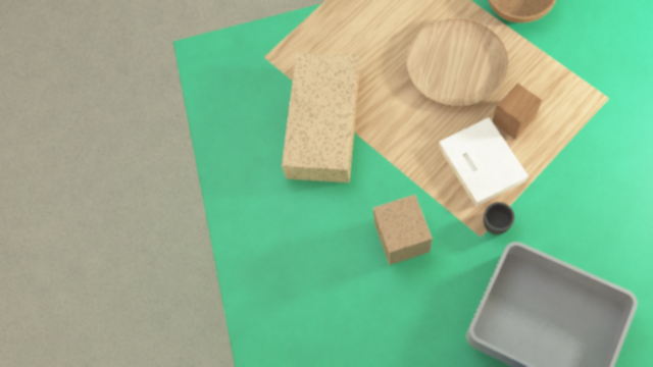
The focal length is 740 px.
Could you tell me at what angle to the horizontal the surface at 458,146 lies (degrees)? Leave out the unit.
0
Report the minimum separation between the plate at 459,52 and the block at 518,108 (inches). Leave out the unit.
0.9
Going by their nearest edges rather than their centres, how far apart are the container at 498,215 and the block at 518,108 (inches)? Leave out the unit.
4.2
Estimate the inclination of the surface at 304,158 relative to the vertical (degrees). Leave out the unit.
90
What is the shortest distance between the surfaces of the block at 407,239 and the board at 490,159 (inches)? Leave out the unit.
3.0
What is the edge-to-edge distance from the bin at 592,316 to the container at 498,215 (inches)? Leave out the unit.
0.9
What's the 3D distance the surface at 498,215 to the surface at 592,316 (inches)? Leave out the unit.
6.9
